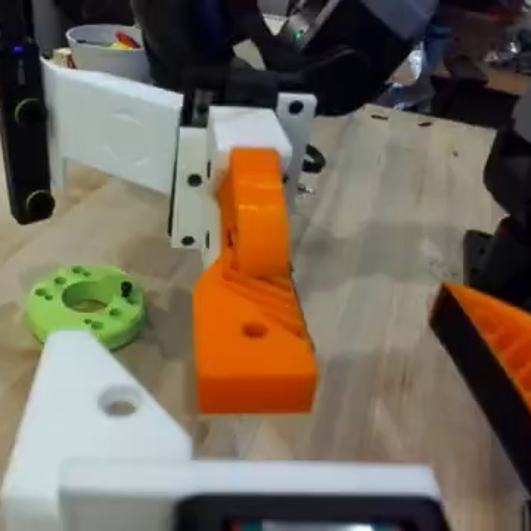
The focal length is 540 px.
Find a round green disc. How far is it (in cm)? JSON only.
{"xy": [89, 300], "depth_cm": 42.8}
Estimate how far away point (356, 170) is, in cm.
69.1
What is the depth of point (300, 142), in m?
0.28
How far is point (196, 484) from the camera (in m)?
0.10
